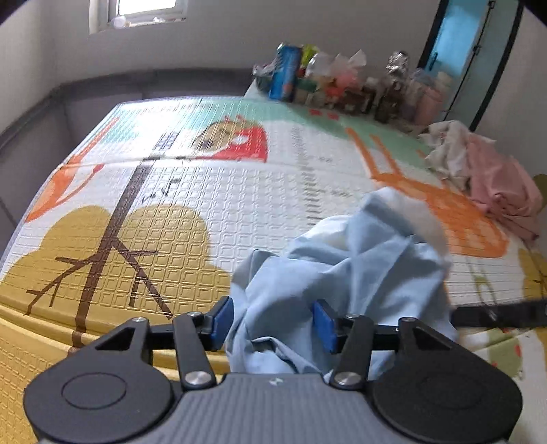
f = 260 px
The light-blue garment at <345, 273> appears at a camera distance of 0.152 m.
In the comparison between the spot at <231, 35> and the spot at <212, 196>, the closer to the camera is the spot at <212, 196>.
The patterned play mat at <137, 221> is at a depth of 0.271 m.
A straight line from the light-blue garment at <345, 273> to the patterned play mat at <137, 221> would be 0.244 m long.
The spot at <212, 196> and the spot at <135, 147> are 0.215 m apart.
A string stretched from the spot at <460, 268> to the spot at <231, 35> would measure 1.296 m.
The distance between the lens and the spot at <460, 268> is 0.304 m.
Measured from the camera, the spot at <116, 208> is 0.281 m away.
